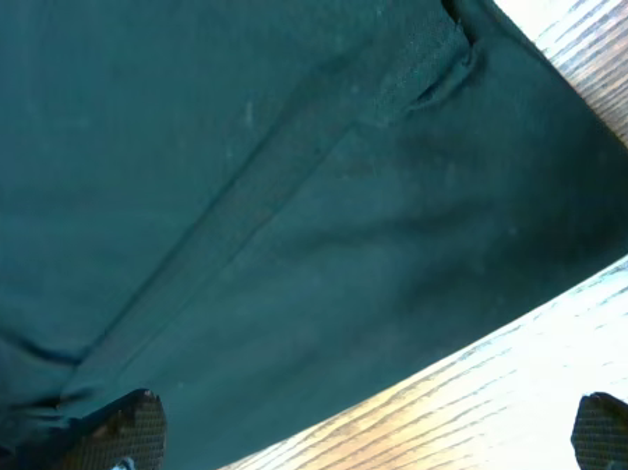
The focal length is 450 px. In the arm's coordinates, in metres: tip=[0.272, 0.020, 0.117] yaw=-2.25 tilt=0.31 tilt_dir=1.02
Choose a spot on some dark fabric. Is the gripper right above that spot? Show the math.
Dark fabric: at (265, 193)
Going straight down, the gripper lands at: (454, 207)
Error right in the picture ~ -0.094 m
Error up in the picture ~ -0.004 m
Picture right, in the arm's axes = (cos(yaw), sin(yaw)) = (cos(-2.25), sin(-2.25)) = (-0.628, -0.778)
Picture up, in the arm's axes = (-sin(yaw), cos(yaw)) = (0.778, -0.628)
Move = error right * picture right + error up * picture up = -0.094 * (-0.628, -0.778) + (-0.004) * (0.778, -0.628) = (0.056, 0.076) m
Target = tip + move = (0.272, 0.020) + (0.056, 0.076) = (0.328, 0.096) m
Length of the move = sqrt(0.056**2 + 0.076**2) = 0.094 m
Lined up (within 0.02 m)? 0.094 >= 0.02, so no
